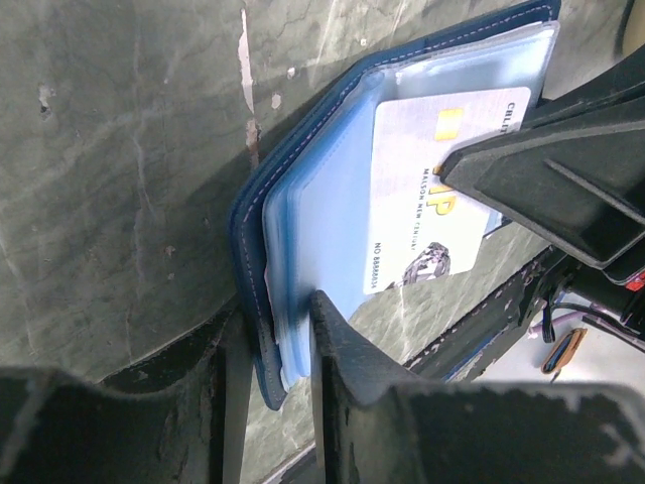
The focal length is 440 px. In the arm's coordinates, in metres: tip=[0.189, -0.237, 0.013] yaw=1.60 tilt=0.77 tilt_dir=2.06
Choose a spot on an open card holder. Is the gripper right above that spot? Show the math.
Open card holder: at (326, 207)
Going straight down, the gripper lands at: (282, 295)
Error right in the picture ≈ 0.010 m
Error up in the picture ≈ 0.035 m
Picture right, in the arm's axes = (cos(yaw), sin(yaw)) = (cos(1.60), sin(1.60)) = (-0.029, 1.000)
Picture up, in the arm's axes = (-sin(yaw), cos(yaw)) = (-1.000, -0.029)
Move = error right · picture right + error up · picture up = 0.010 · (-0.029, 1.000) + 0.035 · (-1.000, -0.029) = (-0.035, 0.009) m
Goal = tip + move = (0.189, -0.237) + (-0.035, 0.009) = (0.154, -0.228) m
Length of the move = √((-0.035)² + 0.009²) = 0.036 m
Lined up (within 0.02 m)? 0.036 ≥ 0.02, so no
